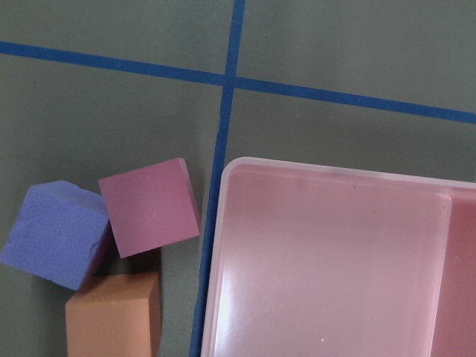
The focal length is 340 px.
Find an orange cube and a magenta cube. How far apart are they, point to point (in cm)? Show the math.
Orange cube: pixel (115, 316), depth ~ 25.3 cm
Magenta cube: pixel (149, 207), depth ~ 25.0 cm
Offset in the image plane ~ 8.5 cm
Depth offset = 25.3 - 25.0 = 0.3 cm
Straight-line distance = sqrt(offset in the image plane**2 + depth offset**2) = sqrt(8.5**2 + 0.3**2) = 8.5 cm
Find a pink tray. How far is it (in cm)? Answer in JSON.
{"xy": [335, 261], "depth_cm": 32.5}
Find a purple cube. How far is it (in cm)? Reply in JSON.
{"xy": [56, 234], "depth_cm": 24.6}
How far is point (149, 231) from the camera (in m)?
0.250
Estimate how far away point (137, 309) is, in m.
0.255
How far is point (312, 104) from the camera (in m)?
0.315
